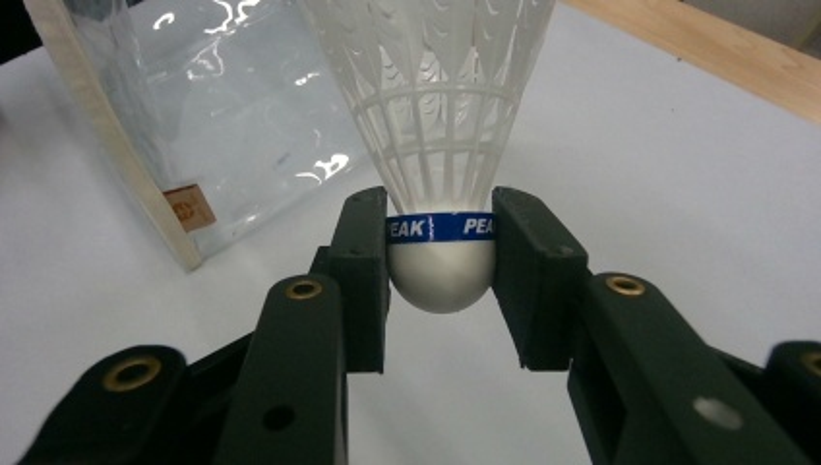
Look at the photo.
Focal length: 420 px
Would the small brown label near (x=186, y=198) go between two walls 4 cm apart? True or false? true
